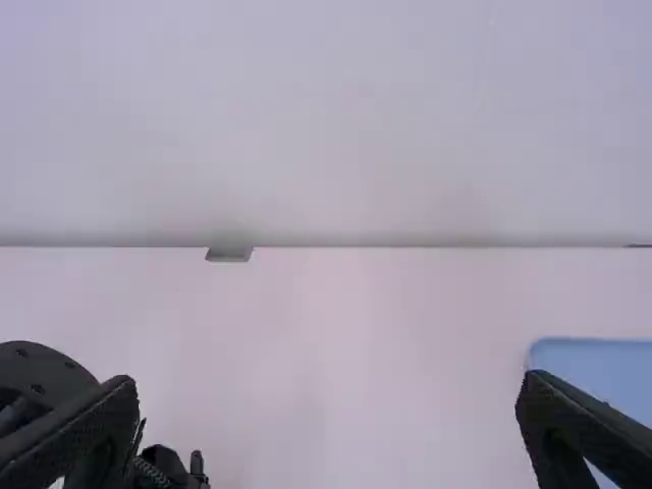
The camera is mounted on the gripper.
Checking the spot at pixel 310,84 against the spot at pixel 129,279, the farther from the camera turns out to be the spot at pixel 129,279.
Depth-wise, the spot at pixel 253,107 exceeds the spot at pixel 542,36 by 7.8 centimetres.
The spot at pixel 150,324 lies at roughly 48.6 centimetres from the camera.
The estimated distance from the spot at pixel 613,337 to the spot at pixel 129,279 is 60.2 centimetres.
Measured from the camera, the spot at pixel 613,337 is 43.4 centimetres away.
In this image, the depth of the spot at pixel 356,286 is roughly 51.7 centimetres.
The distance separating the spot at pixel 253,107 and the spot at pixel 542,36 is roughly 32.2 centimetres.
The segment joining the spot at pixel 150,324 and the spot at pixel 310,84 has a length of 34.5 centimetres.
